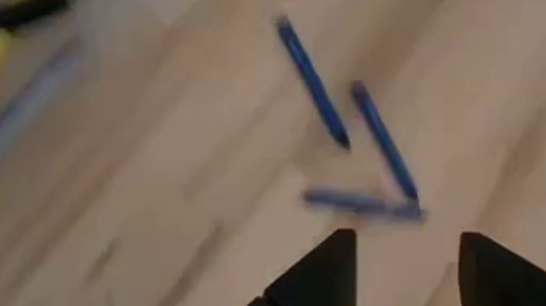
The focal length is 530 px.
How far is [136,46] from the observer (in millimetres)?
294

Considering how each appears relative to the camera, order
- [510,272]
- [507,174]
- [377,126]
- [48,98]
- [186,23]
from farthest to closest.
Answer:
[507,174] > [377,126] > [186,23] > [48,98] > [510,272]

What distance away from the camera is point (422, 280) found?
0.341 meters

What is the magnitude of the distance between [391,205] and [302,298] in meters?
0.271

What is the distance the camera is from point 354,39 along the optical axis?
0.332 metres

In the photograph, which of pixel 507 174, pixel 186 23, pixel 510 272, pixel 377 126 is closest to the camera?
pixel 510 272

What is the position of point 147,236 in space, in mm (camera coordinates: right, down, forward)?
(-64, 44, 292)

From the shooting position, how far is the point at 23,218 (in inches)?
10.88

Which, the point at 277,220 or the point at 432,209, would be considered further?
the point at 432,209

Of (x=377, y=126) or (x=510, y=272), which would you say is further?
(x=377, y=126)

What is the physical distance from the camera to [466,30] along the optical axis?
35.9cm

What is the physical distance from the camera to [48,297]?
0.278 meters

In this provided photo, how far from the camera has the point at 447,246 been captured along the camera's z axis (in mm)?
348

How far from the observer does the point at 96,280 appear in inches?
11.19

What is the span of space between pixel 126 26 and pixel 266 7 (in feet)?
0.255

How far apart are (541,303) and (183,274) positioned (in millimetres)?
249

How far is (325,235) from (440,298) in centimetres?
9.9

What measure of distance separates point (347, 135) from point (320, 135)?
19 millimetres

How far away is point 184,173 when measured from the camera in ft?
0.983

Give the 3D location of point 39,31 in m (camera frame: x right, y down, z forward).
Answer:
(-0.110, -0.058, 0.279)

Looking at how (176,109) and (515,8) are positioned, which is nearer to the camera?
(176,109)

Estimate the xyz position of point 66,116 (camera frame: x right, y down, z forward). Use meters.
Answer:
(-0.100, -0.018, 0.284)

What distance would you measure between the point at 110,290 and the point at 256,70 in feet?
0.464
